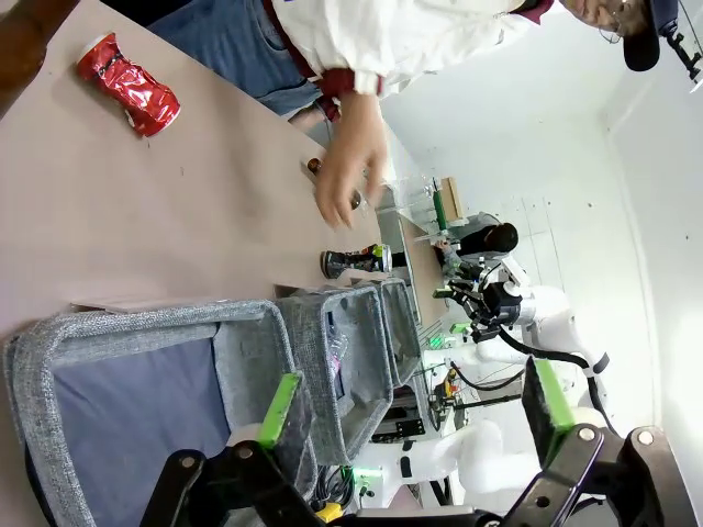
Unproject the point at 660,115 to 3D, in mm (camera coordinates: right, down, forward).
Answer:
(2199, -1095, 2062)

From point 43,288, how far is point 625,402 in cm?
391.6

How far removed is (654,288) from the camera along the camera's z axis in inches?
105.08

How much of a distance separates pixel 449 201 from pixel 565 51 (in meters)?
1.579

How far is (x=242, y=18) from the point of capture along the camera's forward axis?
55.4 cm

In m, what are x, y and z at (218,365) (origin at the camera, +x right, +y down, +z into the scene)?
(-0.150, 0.107, 0.420)

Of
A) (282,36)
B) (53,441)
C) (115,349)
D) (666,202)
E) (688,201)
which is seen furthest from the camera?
(666,202)

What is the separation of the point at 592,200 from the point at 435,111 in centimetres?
161.5

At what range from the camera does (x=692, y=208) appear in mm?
1933

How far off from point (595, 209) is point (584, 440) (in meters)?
3.697

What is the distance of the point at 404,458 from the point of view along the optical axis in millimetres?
916

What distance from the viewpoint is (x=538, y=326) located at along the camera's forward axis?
2.749ft

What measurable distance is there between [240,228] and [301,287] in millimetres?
178

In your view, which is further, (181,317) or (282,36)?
(282,36)

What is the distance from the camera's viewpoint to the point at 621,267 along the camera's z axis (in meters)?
2.931

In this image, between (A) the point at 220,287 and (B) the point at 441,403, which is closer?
(A) the point at 220,287

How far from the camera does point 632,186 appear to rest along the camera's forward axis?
279.4 centimetres

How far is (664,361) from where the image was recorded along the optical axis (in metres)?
2.549

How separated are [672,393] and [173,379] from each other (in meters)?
3.583

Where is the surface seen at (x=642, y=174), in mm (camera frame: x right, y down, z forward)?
(2368, -780, 2572)

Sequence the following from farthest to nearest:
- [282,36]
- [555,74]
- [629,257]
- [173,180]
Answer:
[629,257] → [555,74] → [282,36] → [173,180]

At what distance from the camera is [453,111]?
10.066 ft

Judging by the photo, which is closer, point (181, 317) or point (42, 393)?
point (42, 393)
